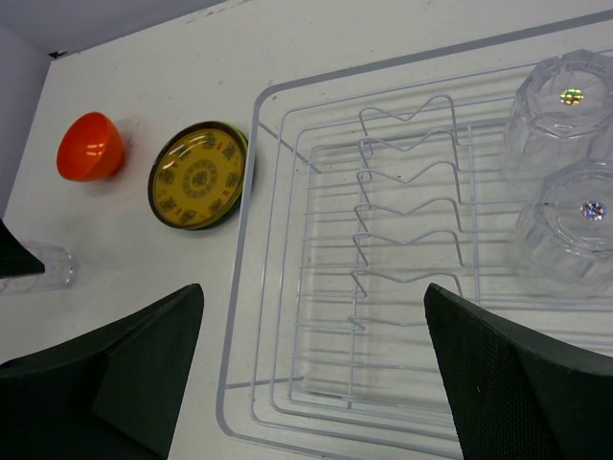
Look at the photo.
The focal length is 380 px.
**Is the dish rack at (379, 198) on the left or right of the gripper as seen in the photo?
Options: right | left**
right

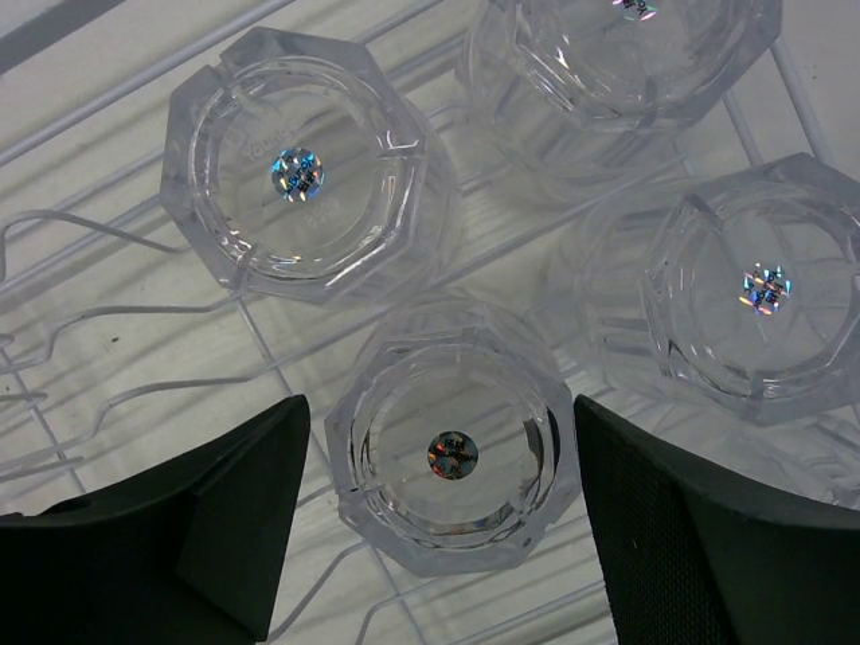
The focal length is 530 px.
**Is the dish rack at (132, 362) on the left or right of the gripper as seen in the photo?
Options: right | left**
left

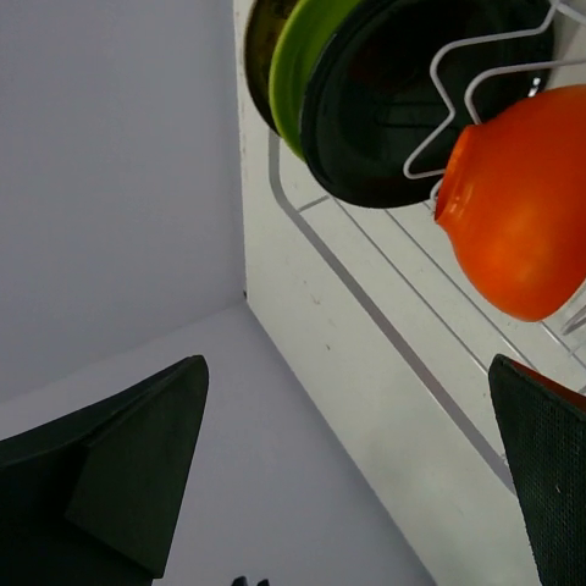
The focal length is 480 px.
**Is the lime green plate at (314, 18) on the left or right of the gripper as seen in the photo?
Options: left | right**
left

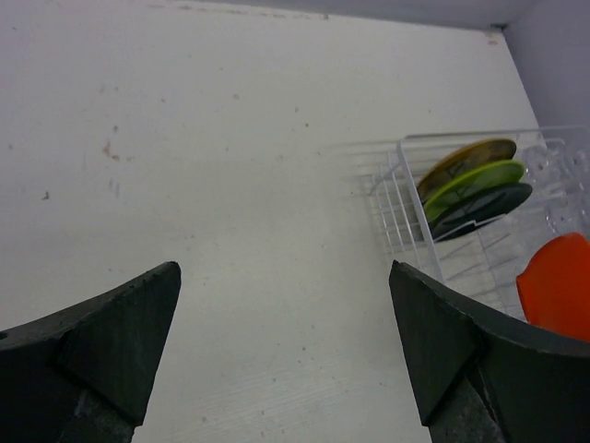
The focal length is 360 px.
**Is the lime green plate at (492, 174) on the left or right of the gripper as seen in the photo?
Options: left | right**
right

